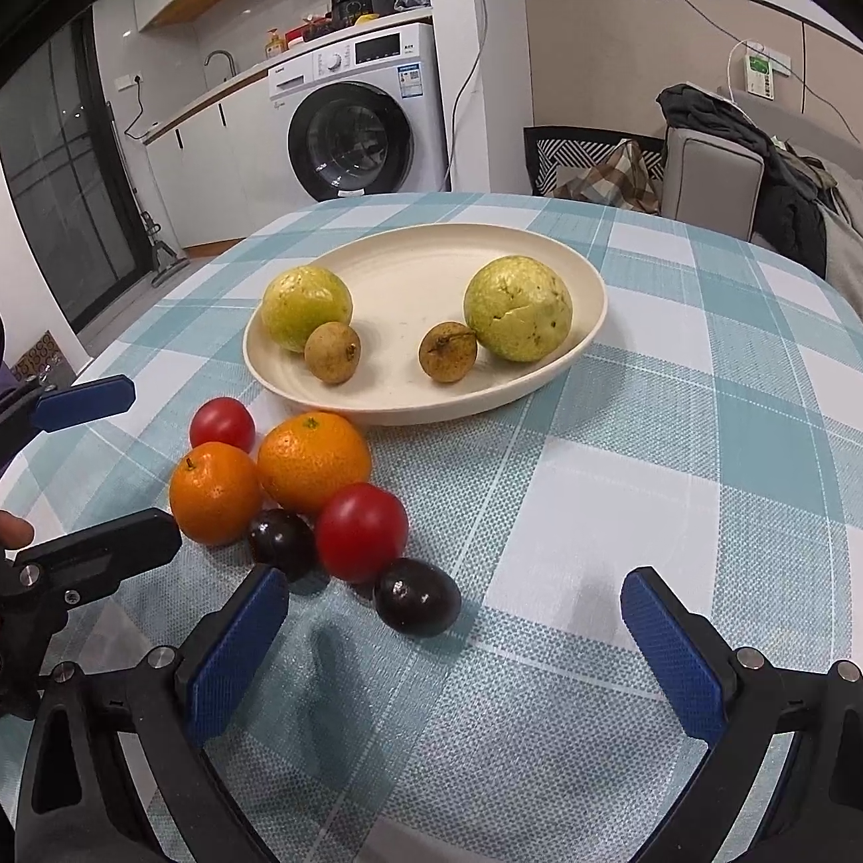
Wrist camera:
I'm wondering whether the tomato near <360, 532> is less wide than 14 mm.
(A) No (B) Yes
A
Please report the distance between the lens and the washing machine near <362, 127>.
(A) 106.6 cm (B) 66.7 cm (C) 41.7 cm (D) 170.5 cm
A
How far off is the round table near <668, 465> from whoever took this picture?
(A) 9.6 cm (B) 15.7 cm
B
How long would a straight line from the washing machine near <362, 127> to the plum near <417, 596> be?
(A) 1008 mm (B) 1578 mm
B
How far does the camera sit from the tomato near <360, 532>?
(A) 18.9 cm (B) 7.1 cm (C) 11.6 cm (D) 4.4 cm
C
